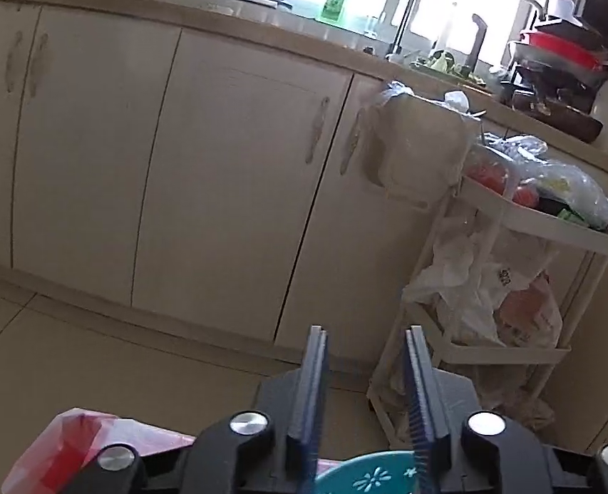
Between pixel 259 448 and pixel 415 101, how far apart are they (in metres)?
0.752

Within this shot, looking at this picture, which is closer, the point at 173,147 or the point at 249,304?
the point at 173,147

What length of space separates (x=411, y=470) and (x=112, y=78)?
92.2cm

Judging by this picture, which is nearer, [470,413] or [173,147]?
[470,413]

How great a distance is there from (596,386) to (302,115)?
0.937 metres

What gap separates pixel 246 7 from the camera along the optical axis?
4.145 feet

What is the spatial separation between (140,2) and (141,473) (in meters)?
0.946

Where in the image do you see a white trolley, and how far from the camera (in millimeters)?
[514, 265], 747 millimeters

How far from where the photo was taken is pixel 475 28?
4.039 feet

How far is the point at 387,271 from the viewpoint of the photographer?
997mm

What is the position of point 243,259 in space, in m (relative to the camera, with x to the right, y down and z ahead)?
(-0.138, 0.028, 0.993)

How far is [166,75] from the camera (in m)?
0.835

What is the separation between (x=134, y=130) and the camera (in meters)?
0.876

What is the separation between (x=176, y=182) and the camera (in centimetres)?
92.3

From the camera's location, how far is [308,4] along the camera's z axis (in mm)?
1307

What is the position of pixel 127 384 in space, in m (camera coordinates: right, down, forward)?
(-0.407, 0.310, 0.908)

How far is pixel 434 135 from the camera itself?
0.742m

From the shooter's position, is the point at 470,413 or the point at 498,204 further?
the point at 498,204
